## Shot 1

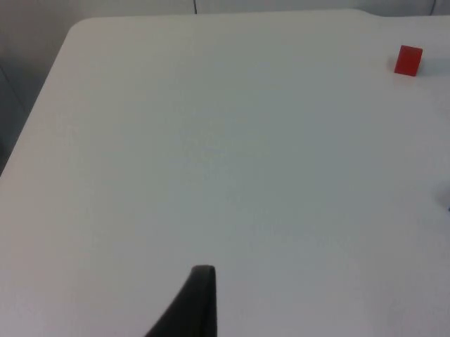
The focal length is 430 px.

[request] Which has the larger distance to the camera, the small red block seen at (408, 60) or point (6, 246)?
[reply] small red block seen at (408, 60)
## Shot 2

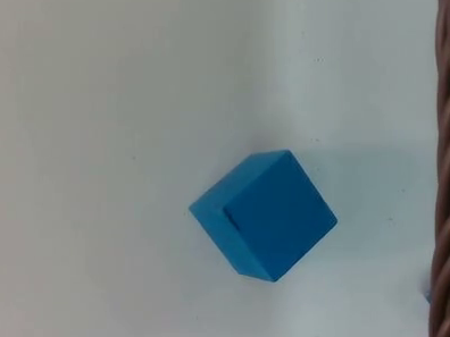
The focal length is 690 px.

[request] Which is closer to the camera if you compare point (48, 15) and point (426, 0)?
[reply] point (48, 15)
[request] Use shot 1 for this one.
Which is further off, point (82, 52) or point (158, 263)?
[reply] point (82, 52)
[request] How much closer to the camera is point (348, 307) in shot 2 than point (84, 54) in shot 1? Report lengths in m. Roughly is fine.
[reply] 0.25
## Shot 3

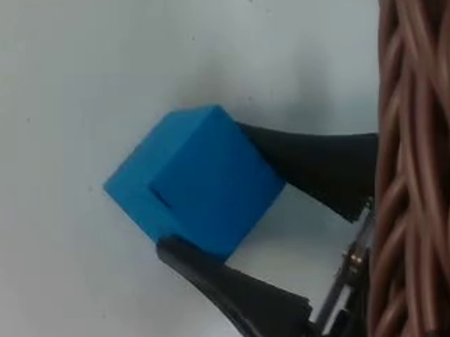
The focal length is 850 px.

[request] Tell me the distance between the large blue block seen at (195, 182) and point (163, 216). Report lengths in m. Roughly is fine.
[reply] 0.02
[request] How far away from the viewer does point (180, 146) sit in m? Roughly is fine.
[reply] 0.35
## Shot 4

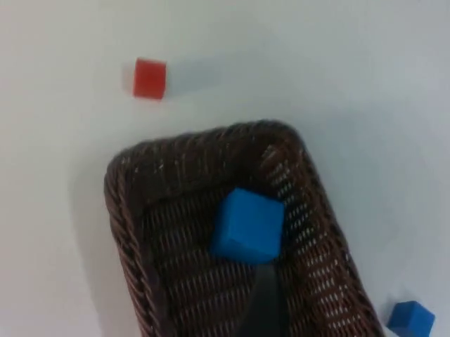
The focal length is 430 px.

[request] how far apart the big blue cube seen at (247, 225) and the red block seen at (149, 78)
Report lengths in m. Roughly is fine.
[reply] 0.18
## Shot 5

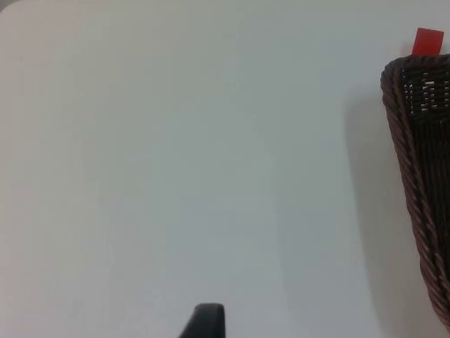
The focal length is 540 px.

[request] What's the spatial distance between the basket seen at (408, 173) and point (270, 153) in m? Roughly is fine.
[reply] 0.15
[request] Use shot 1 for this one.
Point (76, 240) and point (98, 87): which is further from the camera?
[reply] point (98, 87)
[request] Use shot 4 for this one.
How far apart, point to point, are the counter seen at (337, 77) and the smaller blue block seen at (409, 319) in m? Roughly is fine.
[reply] 0.29
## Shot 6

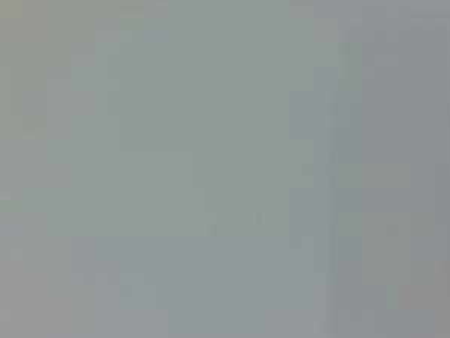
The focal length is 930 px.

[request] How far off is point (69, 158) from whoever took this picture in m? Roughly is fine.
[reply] 0.52
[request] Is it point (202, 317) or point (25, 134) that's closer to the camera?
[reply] point (202, 317)
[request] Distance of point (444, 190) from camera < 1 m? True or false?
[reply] true
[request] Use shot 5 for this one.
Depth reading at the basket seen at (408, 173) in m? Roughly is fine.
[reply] 0.43
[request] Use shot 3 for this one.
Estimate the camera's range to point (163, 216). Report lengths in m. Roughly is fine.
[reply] 0.35
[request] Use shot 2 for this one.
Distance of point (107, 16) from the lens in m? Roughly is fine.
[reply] 0.37
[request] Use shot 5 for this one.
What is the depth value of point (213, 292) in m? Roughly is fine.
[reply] 0.44
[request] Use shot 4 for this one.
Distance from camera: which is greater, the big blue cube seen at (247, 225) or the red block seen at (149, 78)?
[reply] red block
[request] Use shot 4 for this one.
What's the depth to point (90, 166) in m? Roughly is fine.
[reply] 0.41
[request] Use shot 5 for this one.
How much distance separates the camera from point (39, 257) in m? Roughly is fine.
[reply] 0.47
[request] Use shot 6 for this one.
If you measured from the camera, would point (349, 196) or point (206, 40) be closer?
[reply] point (349, 196)
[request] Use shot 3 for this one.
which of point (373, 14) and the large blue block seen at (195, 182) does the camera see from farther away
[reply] point (373, 14)
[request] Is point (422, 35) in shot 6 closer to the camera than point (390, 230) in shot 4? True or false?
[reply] false
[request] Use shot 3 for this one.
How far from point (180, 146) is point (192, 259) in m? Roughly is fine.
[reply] 0.05
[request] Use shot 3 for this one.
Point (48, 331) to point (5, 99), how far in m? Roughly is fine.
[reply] 0.10
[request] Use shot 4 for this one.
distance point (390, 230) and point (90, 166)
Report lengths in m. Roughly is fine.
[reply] 0.33
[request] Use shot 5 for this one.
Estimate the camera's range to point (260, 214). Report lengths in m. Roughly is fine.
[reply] 0.49
